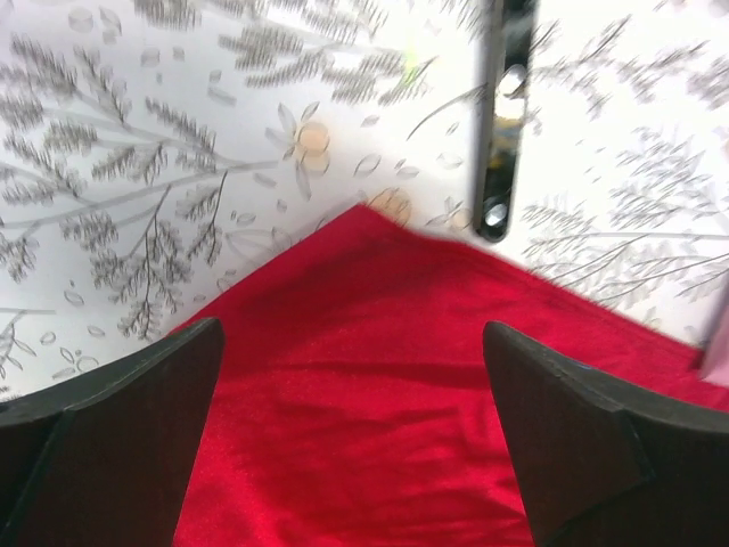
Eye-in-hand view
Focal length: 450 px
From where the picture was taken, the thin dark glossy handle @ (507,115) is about 15.5 cm away.
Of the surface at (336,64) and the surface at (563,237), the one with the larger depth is the surface at (563,237).
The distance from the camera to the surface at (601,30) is 15.6 cm.
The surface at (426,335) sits 19.1 cm from the camera.
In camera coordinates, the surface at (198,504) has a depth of 21.0 cm.
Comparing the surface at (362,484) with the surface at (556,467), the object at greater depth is the surface at (362,484).
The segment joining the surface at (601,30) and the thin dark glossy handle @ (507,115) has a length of 4.6 cm.
